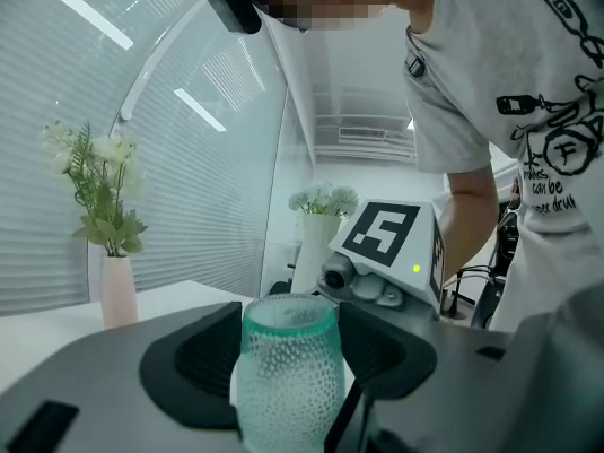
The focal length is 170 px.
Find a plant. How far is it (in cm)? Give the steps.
Pixel: (320, 198)
Endpoints: (323, 214), (325, 182)
Apparent span = √((325 - 323)² + (214 - 182)²) = 32 px
True span ≈ 5.7 cm
Distance = focal length · true span / apparent span = 170 · 5.7 / 32 = 30.3 cm
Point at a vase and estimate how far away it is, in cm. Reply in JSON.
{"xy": [320, 227], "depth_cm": 30.0}
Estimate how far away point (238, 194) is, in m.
0.899
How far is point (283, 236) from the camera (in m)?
1.802
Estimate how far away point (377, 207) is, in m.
0.147
